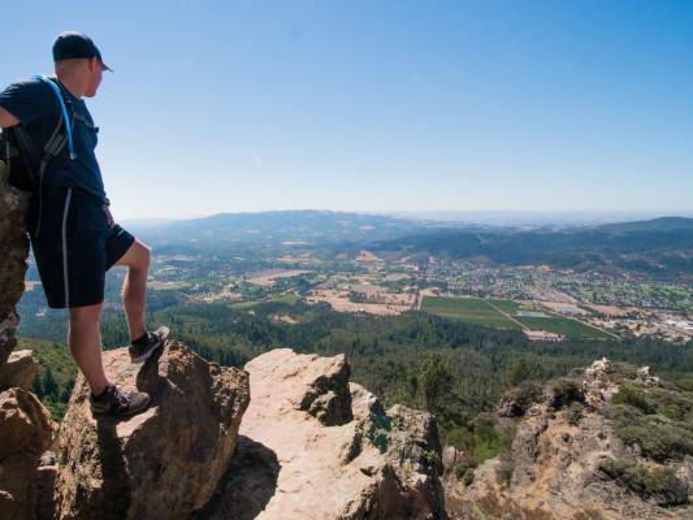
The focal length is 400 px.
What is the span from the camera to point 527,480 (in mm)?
19627

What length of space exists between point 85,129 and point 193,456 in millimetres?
3649

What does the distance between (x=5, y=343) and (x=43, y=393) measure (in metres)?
59.3

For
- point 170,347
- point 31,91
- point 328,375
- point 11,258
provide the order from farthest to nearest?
point 328,375
point 170,347
point 11,258
point 31,91

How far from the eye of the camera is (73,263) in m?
3.57

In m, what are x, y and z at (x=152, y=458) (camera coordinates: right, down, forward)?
(-1.98, 2.03, 4.05)

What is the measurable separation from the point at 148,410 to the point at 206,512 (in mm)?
1563

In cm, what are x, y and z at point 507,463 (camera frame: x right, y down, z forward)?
(849, 1078, 2180)

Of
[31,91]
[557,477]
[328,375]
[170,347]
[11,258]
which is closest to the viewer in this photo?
[31,91]

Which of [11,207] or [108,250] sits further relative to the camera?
[108,250]

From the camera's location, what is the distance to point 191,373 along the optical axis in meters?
5.14

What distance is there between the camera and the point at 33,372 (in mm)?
6265

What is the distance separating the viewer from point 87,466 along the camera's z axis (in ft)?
12.6

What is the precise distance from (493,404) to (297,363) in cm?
5367

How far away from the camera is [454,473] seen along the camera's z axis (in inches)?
892

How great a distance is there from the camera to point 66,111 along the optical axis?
3417 millimetres

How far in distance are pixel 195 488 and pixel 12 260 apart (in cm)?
310

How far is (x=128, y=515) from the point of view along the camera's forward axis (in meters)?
3.76

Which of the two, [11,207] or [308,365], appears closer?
[11,207]

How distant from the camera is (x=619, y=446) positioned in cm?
1831

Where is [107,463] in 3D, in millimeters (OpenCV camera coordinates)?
(-2320, 1974, 3819)

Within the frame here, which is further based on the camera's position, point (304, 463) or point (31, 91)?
point (304, 463)

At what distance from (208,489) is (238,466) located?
2.39ft
